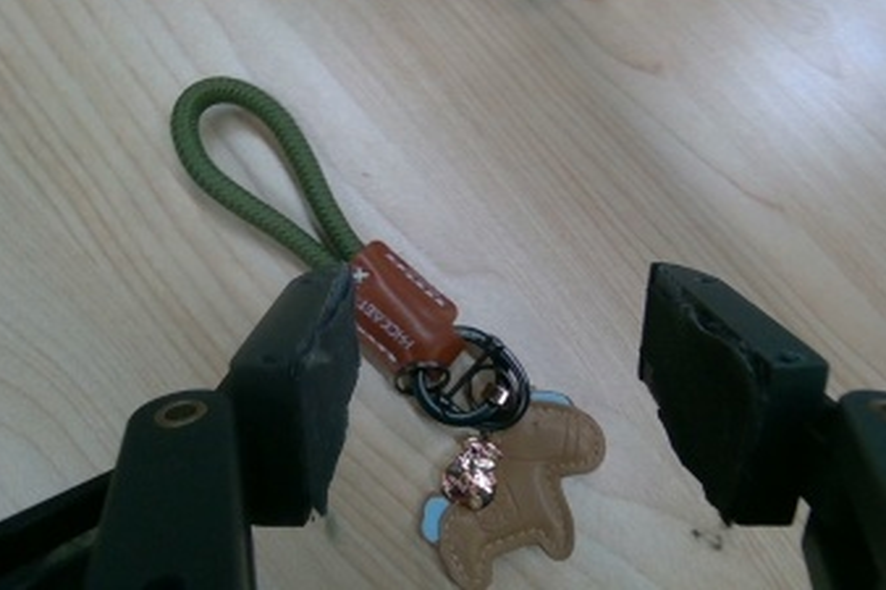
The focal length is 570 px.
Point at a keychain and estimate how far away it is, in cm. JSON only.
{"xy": [536, 444], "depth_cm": 16.0}
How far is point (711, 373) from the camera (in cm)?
7.9
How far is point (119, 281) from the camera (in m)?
0.152
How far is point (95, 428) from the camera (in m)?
0.145
